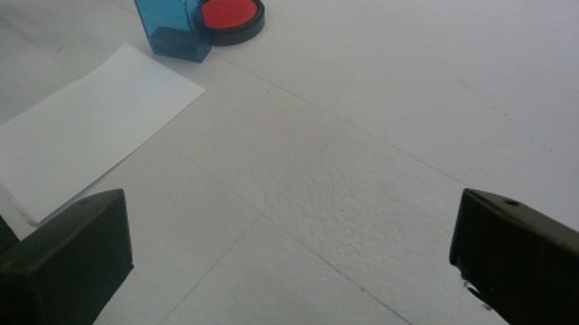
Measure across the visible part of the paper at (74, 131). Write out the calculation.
Real size ≈ 14.8 cm
Opposite edges: (3, 186), (161, 66)
Apparent size = √((161 - 3)² + (186 - 66)²) = 198 px
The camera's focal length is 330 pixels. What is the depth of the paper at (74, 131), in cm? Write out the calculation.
Distance = focal length · real size / apparent size = 330 · 14.8 / 198 = 24.7 cm
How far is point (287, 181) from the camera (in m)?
0.207
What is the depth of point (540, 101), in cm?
22.5
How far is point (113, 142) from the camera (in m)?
0.237
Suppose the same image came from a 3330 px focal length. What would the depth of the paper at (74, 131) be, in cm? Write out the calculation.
Distance = focal length · real size / apparent size = 3330 · 14.8 / 198 = 248.9 cm
